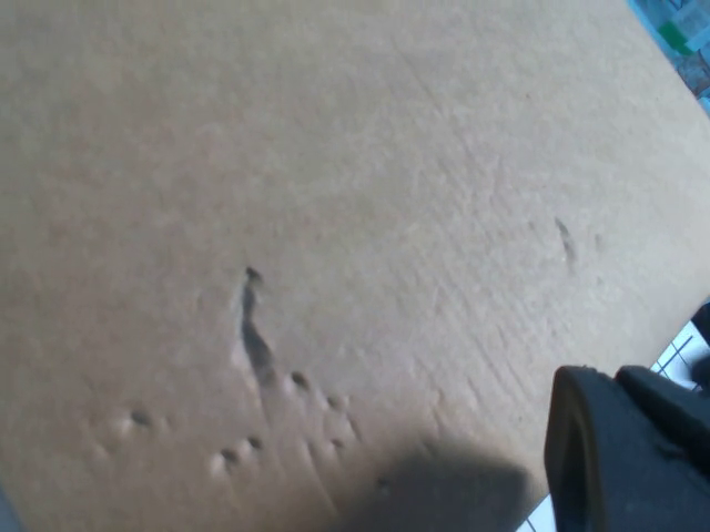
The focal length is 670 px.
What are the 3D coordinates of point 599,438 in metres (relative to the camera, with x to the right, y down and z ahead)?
(0.032, 0.022, 0.091)

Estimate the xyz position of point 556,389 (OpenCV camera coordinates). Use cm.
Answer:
(3.4, 2.0, 11.5)

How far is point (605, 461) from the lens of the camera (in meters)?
0.09

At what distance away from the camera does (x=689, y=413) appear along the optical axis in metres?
0.10

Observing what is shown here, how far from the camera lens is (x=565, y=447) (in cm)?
10.8

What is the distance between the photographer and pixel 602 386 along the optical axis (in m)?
0.11

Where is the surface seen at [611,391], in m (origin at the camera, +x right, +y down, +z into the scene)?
(0.039, 0.018, 0.105)

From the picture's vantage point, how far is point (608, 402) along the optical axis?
101mm

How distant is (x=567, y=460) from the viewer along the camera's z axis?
0.11 m

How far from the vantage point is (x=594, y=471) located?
0.282 feet

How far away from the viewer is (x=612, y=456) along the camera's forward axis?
0.09 m

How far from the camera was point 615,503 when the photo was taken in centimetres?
7.6
